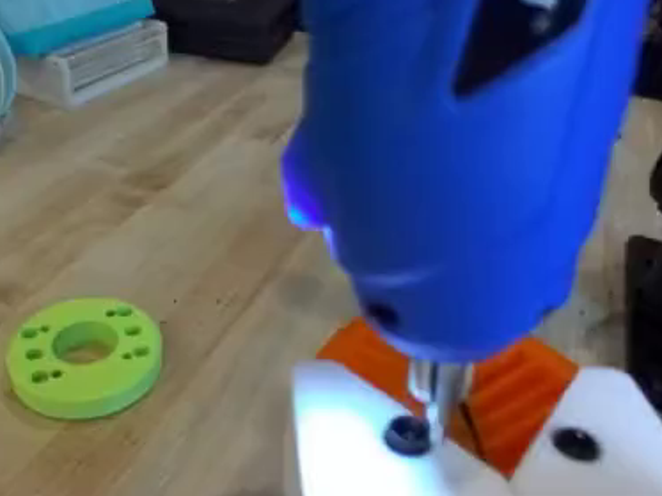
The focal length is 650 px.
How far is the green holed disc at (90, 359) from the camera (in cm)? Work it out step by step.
Actual size ≈ 8.8 cm
Endpoints: (7, 359), (160, 359)
Apparent size = 160 − 7 = 153 px
Distance = focal length × actual size ÷ apparent size = 650 × 8.8 ÷ 153 = 37.4 cm
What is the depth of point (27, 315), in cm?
43.6
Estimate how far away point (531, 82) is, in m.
0.070
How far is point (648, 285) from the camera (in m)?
0.444
